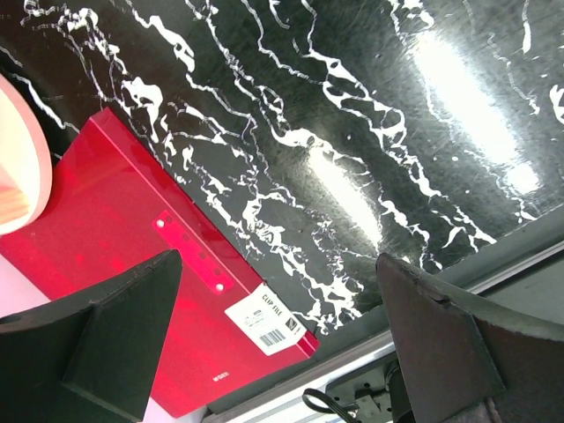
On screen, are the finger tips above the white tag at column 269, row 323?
yes
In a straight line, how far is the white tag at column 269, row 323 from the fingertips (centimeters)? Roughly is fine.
22 cm
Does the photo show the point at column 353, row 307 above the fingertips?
no
